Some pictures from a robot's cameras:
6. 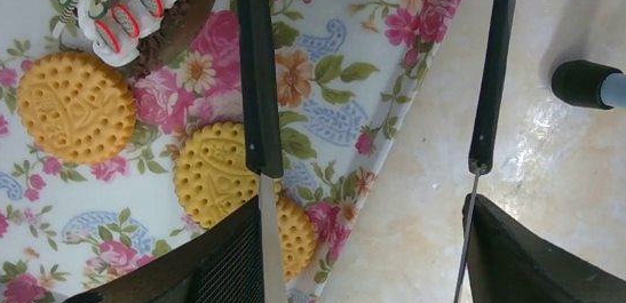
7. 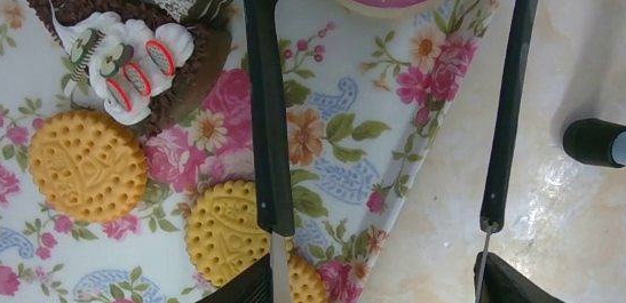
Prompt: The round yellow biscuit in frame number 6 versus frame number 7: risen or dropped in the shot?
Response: risen

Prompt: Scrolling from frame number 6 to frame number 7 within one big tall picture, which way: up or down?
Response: up

